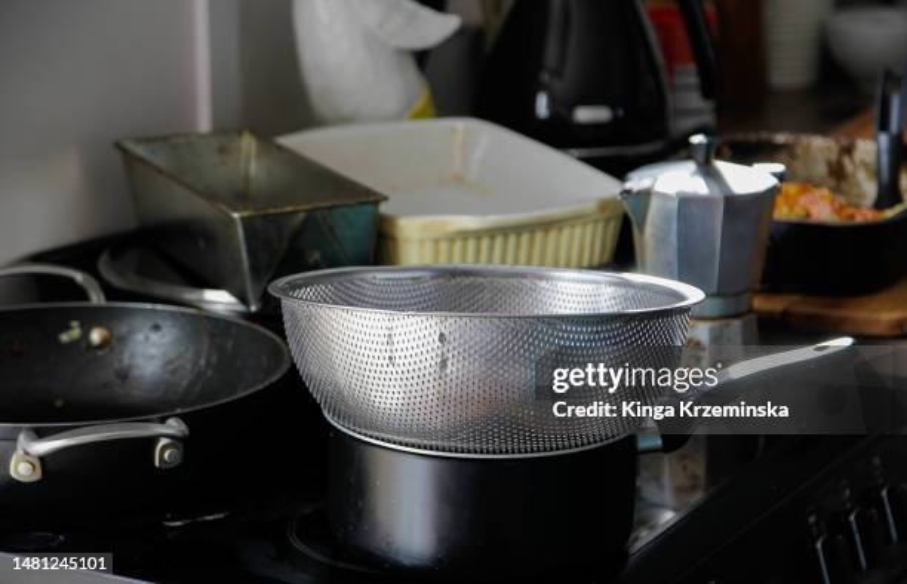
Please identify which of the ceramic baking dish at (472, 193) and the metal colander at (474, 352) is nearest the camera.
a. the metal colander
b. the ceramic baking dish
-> a
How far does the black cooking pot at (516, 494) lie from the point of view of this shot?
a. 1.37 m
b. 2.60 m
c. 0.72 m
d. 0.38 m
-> a
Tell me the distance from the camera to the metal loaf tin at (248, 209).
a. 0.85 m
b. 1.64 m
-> b
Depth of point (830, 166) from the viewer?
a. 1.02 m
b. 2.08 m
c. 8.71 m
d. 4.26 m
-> b
